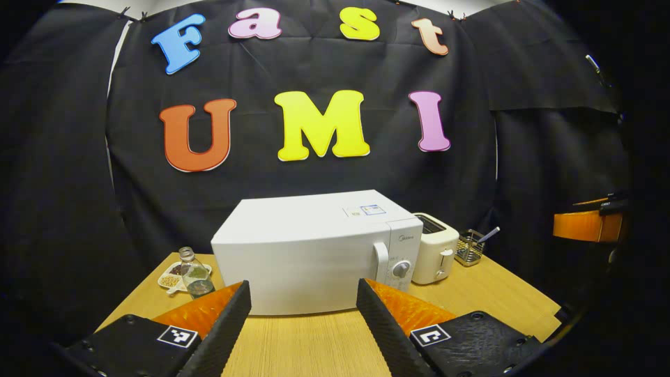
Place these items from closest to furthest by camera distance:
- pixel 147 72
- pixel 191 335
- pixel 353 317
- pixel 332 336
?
1. pixel 191 335
2. pixel 332 336
3. pixel 353 317
4. pixel 147 72

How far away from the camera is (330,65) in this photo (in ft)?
2.48

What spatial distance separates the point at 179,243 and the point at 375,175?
2.729 ft

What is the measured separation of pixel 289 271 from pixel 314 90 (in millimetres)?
706

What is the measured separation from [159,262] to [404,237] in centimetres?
93.2

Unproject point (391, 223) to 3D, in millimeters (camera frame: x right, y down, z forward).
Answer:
(103, 71, 391)

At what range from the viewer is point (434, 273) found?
0.49 m

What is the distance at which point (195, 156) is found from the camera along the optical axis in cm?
67.1

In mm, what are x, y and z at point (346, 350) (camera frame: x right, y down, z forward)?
(34, 345, 313)

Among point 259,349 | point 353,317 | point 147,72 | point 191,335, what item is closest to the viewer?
point 191,335

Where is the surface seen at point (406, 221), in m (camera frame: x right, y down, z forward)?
(0.134, 0.070, 0.393)

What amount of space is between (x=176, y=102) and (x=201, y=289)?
0.73m

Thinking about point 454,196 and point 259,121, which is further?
point 454,196

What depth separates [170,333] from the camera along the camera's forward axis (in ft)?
0.18

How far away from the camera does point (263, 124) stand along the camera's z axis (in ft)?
2.40

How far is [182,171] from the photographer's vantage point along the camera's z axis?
0.66 m

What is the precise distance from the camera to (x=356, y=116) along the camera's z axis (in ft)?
2.67

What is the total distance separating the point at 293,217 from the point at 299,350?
0.31 meters

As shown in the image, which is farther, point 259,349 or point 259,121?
point 259,121

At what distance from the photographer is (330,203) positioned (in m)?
0.53

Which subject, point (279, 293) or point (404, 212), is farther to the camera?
point (404, 212)

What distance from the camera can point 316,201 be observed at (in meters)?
0.54

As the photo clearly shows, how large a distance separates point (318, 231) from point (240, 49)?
2.680 feet
